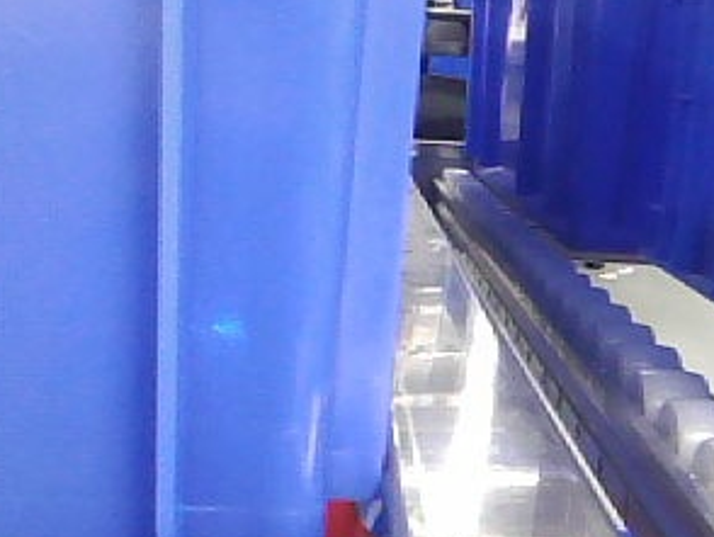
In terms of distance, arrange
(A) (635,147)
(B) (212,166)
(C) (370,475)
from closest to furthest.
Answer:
(B) (212,166) → (C) (370,475) → (A) (635,147)

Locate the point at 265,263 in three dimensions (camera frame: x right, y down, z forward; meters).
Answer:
(-0.015, -0.001, 0.194)

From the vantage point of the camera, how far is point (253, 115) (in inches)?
7.23

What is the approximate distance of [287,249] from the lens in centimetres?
19.3

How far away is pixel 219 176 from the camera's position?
0.183 meters

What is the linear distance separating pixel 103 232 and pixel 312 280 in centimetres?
3.5

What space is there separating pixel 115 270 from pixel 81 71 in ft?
0.109

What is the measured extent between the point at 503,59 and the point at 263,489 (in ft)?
1.963

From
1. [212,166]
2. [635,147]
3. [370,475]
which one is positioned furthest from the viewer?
[635,147]

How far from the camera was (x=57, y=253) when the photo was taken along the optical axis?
0.638 ft

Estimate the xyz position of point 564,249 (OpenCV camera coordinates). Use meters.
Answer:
(0.109, -0.010, 0.641)

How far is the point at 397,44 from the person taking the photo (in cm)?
19.3

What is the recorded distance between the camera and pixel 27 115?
0.596 feet

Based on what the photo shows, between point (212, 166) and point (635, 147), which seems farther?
point (635, 147)

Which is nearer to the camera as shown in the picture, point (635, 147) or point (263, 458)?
point (263, 458)

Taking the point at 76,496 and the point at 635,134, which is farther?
the point at 635,134

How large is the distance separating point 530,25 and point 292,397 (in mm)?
549

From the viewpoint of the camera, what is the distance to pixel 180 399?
0.197m

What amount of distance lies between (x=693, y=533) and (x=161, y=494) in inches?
7.60

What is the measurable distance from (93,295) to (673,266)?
402mm

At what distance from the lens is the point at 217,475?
0.206 meters

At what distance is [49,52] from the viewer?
0.180m

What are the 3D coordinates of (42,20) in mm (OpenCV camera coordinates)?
(-47, -37, 177)
